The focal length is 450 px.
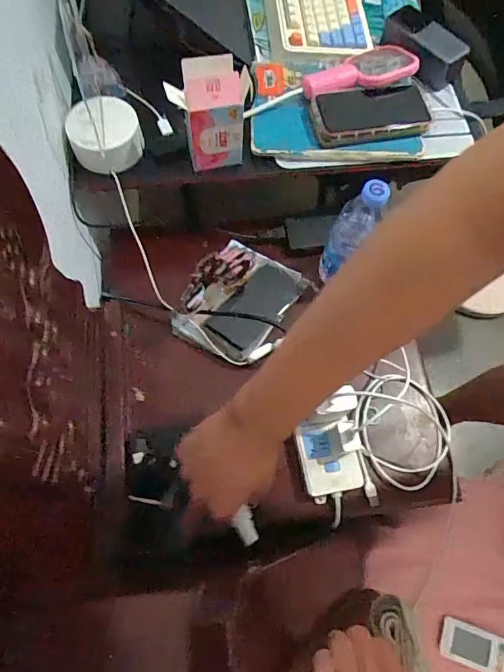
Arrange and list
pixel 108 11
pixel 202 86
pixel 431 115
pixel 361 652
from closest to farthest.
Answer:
pixel 361 652 → pixel 202 86 → pixel 108 11 → pixel 431 115

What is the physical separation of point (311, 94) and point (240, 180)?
0.148 m

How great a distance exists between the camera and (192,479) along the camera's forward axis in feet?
1.386

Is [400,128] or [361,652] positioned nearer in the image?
[361,652]

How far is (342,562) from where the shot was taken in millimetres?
629

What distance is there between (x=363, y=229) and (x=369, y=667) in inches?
18.71

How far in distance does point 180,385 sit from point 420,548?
42.5 cm

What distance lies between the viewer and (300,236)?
678 mm

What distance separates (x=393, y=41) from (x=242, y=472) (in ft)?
2.123

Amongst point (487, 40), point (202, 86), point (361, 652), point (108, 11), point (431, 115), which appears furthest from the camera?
point (487, 40)

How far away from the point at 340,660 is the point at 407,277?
0.288m

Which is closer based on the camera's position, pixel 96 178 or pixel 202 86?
pixel 202 86

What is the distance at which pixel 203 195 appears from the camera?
0.624 meters

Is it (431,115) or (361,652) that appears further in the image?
(431,115)

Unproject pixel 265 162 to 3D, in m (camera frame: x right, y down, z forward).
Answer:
(0.018, -0.232, 0.602)

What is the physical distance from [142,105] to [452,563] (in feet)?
2.568

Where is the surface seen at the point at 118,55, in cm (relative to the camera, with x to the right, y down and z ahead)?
(-19.3, -40.4, 64.9)

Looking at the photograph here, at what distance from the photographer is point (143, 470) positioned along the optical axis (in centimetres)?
54.4

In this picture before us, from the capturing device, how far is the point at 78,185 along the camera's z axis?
0.600 m

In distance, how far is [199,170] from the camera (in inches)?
23.33

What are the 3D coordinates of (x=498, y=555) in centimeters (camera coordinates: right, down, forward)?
(36.6, 32.6, 66.8)

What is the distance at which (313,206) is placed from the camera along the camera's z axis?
2.143 feet

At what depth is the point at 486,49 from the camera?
76.1 centimetres
